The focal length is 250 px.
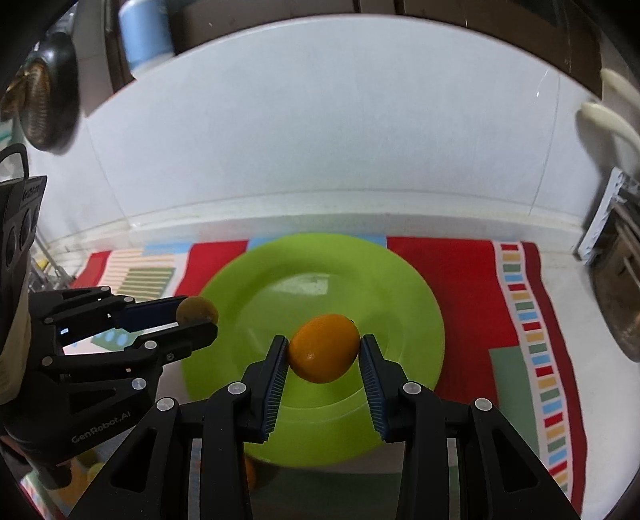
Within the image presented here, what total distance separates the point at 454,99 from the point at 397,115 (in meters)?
0.060

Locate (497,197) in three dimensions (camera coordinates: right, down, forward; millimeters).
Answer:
(203, -90, 225)

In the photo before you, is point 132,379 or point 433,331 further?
point 433,331

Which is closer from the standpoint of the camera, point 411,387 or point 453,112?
point 411,387

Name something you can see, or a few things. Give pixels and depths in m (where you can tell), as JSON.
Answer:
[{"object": "orange fruit", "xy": [324, 348], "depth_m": 0.103}, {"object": "brown fruit", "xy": [196, 309], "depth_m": 0.144}, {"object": "dark pan", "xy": [48, 108]}]

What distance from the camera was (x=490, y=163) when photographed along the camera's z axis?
7.80 inches

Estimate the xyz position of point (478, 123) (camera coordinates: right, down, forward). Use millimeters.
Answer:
(150, -147, 171)

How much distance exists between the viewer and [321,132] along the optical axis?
0.672ft

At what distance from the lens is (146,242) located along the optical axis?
305mm

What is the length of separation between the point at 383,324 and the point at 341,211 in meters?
0.126

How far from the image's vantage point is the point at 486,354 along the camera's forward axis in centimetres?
16.9

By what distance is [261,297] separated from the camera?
228 mm

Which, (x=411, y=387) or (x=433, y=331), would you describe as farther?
(x=433, y=331)

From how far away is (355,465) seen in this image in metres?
0.128

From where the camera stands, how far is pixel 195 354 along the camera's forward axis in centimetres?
17.9

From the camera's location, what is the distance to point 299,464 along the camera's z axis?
117mm

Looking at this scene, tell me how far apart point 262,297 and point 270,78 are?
20.8 cm

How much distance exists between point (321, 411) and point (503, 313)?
0.622 ft
